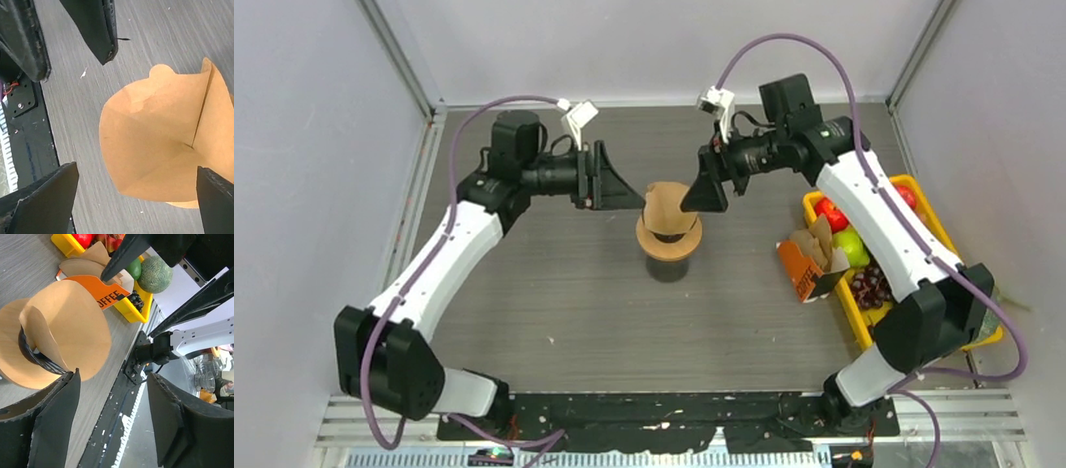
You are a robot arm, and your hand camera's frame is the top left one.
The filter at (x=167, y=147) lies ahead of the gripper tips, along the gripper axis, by 0.07m.
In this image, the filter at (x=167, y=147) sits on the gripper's right.
